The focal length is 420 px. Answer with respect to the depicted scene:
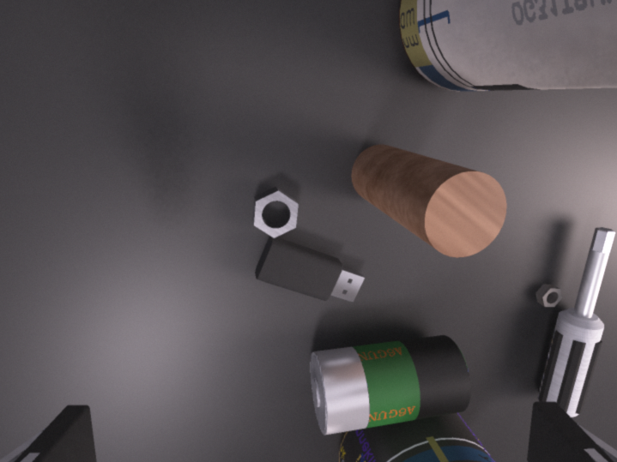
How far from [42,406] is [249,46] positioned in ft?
0.54

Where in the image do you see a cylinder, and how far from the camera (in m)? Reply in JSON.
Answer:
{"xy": [432, 198], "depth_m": 0.106}

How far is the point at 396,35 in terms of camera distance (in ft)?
0.51

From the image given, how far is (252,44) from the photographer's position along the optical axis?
146 millimetres

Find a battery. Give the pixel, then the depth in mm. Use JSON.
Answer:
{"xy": [388, 383], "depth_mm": 165}

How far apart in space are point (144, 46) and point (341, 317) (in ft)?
0.43

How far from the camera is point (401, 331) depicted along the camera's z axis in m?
0.20

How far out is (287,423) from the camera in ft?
0.65

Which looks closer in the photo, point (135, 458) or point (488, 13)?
point (488, 13)

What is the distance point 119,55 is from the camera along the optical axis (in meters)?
0.14

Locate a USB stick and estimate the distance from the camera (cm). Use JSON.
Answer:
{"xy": [306, 271], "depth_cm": 16.5}

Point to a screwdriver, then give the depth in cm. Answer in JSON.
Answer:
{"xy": [577, 336], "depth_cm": 19.5}

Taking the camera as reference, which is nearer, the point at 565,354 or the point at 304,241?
the point at 304,241

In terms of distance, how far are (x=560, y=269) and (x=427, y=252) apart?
7.2 centimetres

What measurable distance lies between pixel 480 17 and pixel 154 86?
104mm

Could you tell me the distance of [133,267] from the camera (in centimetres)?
16.1

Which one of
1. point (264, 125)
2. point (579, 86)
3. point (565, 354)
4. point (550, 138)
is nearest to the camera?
point (579, 86)

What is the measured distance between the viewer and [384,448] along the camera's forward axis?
177 millimetres

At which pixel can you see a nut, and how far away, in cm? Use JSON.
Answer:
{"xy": [275, 225], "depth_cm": 16.2}

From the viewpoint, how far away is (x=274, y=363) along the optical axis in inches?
7.34

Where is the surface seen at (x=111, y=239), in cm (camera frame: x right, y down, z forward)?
(-7.4, 0.3, 15.6)

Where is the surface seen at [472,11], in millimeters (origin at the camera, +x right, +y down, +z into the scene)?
(42, -57, 108)
